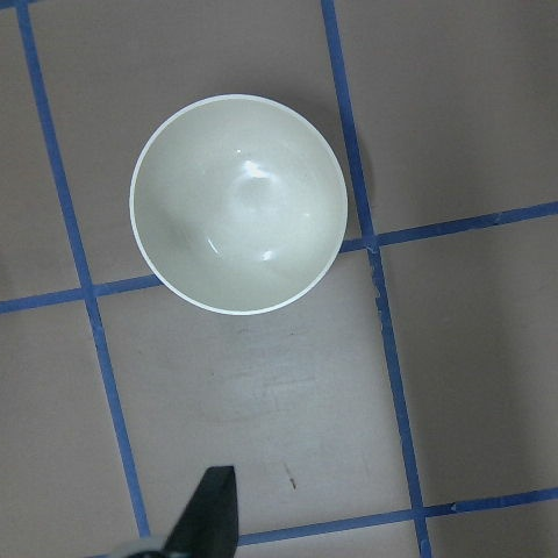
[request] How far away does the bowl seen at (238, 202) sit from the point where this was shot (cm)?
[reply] about 43.8 cm
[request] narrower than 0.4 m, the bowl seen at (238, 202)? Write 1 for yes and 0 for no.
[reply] 1
